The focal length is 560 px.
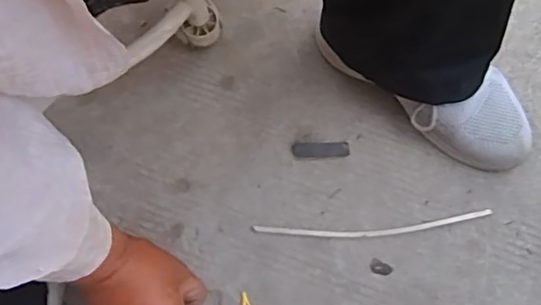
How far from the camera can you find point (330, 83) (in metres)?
0.59

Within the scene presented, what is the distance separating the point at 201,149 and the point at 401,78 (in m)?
0.22

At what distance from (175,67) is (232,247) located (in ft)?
0.67

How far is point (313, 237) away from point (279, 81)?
0.564ft

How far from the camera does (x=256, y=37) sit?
0.62 metres

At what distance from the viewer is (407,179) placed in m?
0.55

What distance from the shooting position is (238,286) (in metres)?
0.52

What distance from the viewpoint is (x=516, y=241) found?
1.699ft

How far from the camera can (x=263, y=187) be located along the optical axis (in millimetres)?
554

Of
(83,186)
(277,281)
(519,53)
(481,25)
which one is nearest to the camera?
(83,186)

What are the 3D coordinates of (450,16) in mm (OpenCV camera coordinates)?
(134, -101, 405)

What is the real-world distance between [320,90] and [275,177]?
106 millimetres

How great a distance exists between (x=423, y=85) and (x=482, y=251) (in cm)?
17.3

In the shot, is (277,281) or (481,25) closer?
(481,25)

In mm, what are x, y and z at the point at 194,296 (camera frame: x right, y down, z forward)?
(-64, 123, 486)

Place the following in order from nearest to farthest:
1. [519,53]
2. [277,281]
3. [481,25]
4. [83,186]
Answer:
[83,186]
[481,25]
[277,281]
[519,53]

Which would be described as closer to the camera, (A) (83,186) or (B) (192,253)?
(A) (83,186)

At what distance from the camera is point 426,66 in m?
0.45

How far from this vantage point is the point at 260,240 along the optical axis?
535 millimetres

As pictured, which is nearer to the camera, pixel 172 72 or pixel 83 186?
pixel 83 186

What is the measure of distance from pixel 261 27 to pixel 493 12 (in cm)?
27.5

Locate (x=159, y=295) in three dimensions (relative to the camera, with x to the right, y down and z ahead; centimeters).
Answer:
(-8.5, 11.0, 44.4)

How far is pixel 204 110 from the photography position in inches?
23.12
